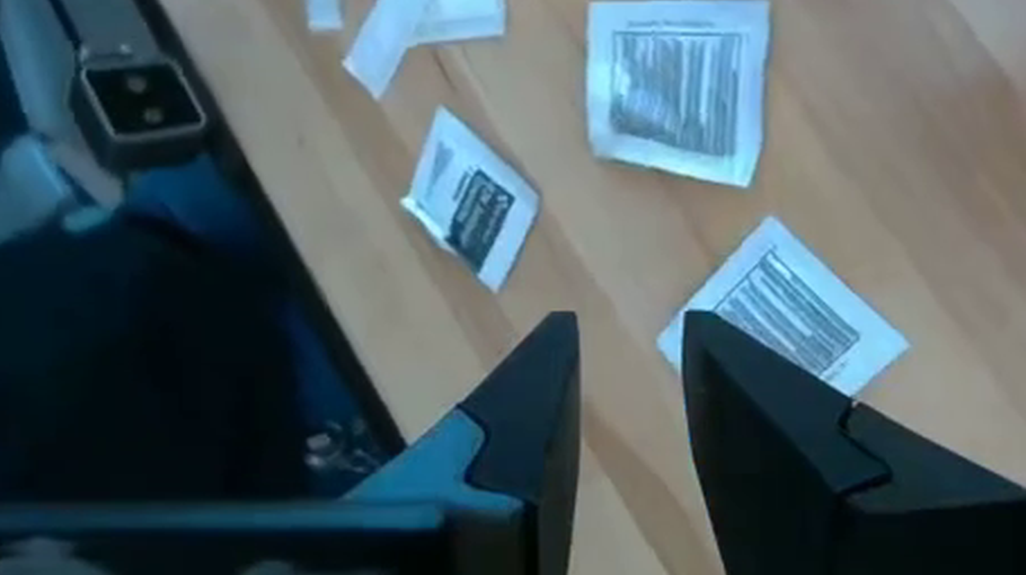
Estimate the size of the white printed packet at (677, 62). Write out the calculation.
Real span ≈ 4.9 cm
Opposite edges: (677, 1), (677, 172)
Span in pixels = 172 - 1 = 171 px
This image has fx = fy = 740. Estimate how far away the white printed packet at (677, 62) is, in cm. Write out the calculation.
Depth = focal length · real span / span in pixels = 740 · 4.9 / 171 = 21.2 cm
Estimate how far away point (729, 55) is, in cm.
20.4
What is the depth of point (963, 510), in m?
0.047
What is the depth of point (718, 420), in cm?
8.9
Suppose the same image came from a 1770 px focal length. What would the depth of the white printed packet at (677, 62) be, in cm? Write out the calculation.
Depth = focal length · real span / span in pixels = 1770 · 4.9 / 171 = 50.7 cm
